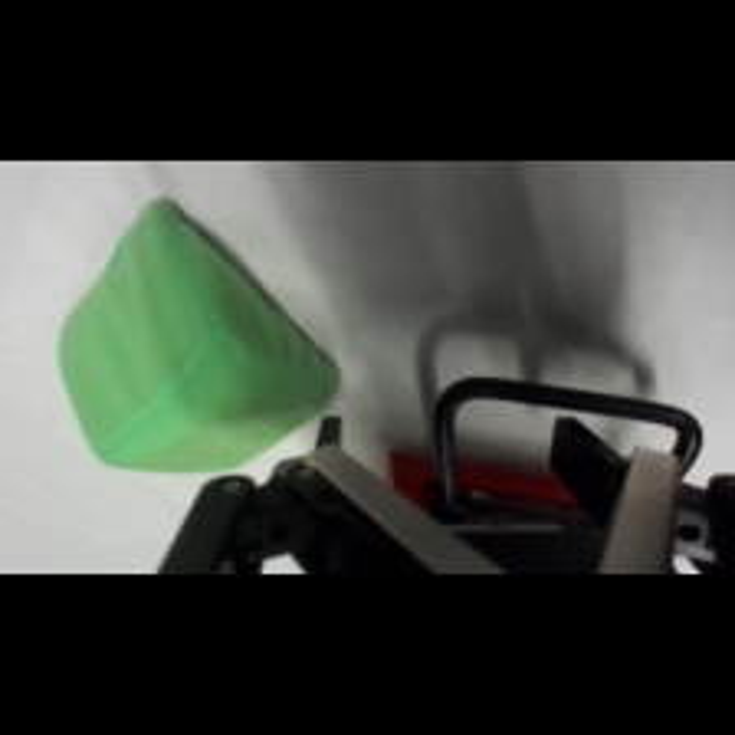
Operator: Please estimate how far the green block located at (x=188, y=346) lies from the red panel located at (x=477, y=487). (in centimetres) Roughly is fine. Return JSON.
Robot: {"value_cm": 13}
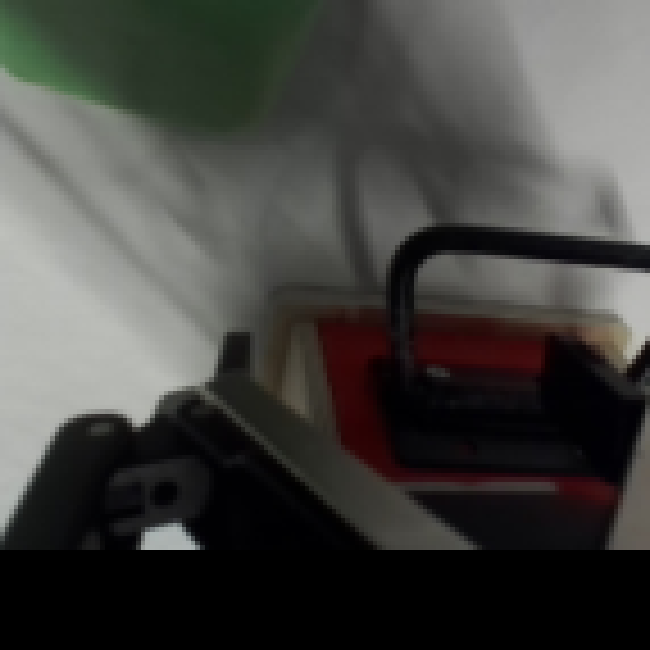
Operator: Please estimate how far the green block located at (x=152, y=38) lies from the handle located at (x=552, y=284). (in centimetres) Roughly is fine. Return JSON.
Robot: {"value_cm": 18}
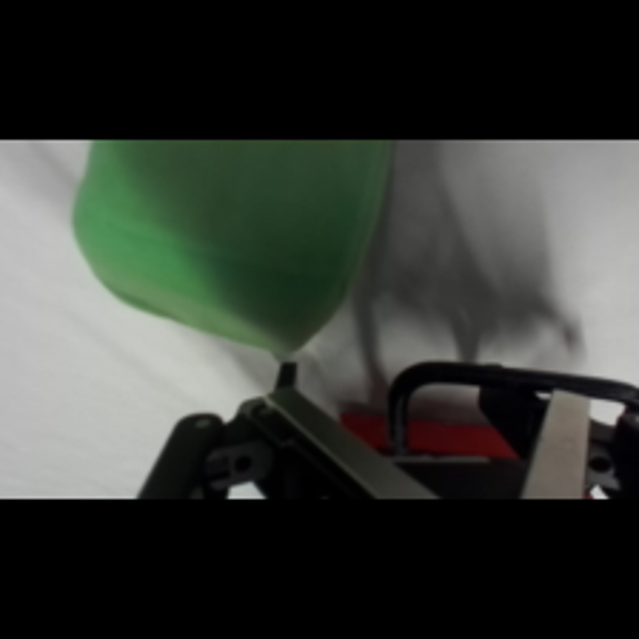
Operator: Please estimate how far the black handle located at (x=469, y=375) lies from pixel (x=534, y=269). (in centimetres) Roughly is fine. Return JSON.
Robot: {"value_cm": 6}
